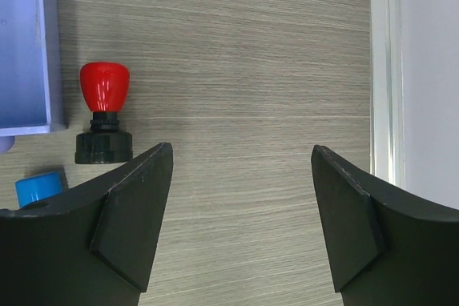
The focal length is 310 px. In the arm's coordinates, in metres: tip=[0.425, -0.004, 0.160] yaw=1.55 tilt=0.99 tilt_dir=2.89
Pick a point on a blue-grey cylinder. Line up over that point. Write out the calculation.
Blue-grey cylinder: pixel (37, 188)
Spot straight below the gripper: (189, 144)
Error right in the picture: about -0.110 m
Error up in the picture: about -0.030 m
Picture right, in the arm's axes = (cos(yaw), sin(yaw)) = (cos(1.55), sin(1.55)) = (0.021, 1.000)
Picture up, in the arm's axes = (-sin(yaw), cos(yaw)) = (-1.000, 0.021)
Move = error right * picture right + error up * picture up = -0.110 * (0.021, 1.000) + (-0.030) * (-1.000, 0.021) = (0.028, -0.111) m
Goal = tip + move = (0.425, -0.004) + (0.028, -0.111) = (0.453, -0.115) m
Length of the move = sqrt(0.028^2 + (-0.111)^2) = 0.114 m
Lined up to begin with (within 0.02 m)? 0.114 >= 0.02, so no
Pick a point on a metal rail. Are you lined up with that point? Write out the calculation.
Metal rail: pixel (385, 42)
Spot straight below the gripper: (189, 144)
Error right in the picture: about 0.240 m
Error up in the picture: about 0.126 m
Picture right, in the arm's axes = (cos(yaw), sin(yaw)) = (cos(1.55), sin(1.55)) = (0.021, 1.000)
Picture up, in the arm's axes = (-sin(yaw), cos(yaw)) = (-1.000, 0.021)
Move = error right * picture right + error up * picture up = 0.240 * (0.021, 1.000) + 0.126 * (-1.000, 0.021) = (-0.121, 0.243) m
Goal = tip + move = (0.425, -0.004) + (-0.121, 0.243) = (0.304, 0.239) m
Length of the move = sqrt((-0.121)^2 + 0.243^2) = 0.271 m
Lined up (within 0.02 m)? 0.271 >= 0.02, so no
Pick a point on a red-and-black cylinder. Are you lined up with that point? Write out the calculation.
Red-and-black cylinder: pixel (105, 114)
Spot straight below the gripper: (189, 144)
Error right in the picture: about -0.068 m
Error up in the picture: about 0.023 m
Picture right, in the arm's axes = (cos(yaw), sin(yaw)) = (cos(1.55), sin(1.55)) = (0.021, 1.000)
Picture up, in the arm's axes = (-sin(yaw), cos(yaw)) = (-1.000, 0.021)
Move = error right * picture right + error up * picture up = -0.068 * (0.021, 1.000) + 0.023 * (-1.000, 0.021) = (-0.024, -0.068) m
Goal = tip + move = (0.425, -0.004) + (-0.024, -0.068) = (0.401, -0.072) m
Length of the move = sqrt((-0.024)^2 + (-0.068)^2) = 0.072 m
Lined up (within 0.02 m)? 0.072 >= 0.02, so no
